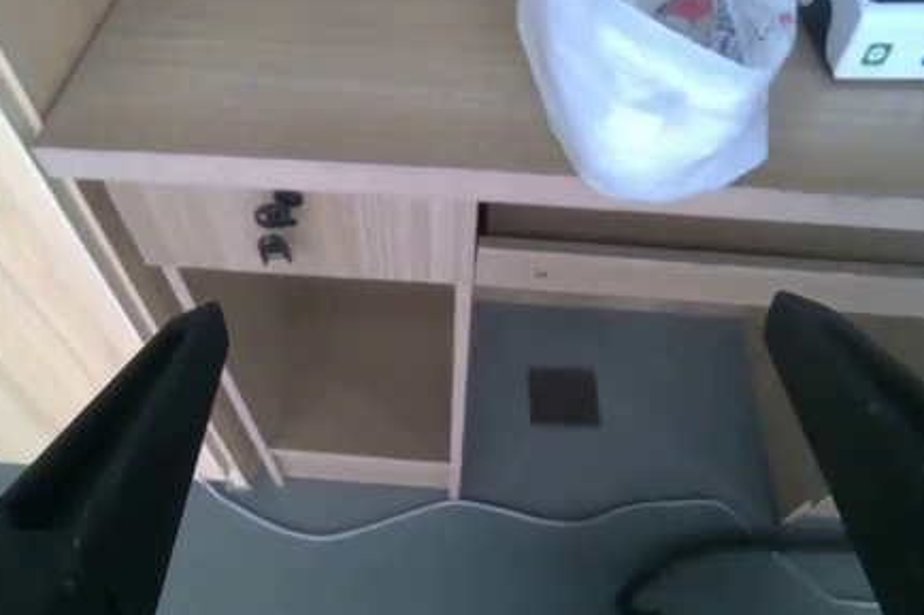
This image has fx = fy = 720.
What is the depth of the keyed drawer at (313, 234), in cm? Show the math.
Actual span ≈ 28.5 cm
Edges: (126, 225), (473, 242)
Apparent span = √((473 - 126)² + (242 - 225)²) = 347 px
Depth = focal length × actual span / apparent span = 720 × 28.5 / 347 = 59.1 cm
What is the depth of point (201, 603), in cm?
103.7
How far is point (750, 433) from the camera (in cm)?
117.9
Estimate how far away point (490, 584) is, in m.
1.048
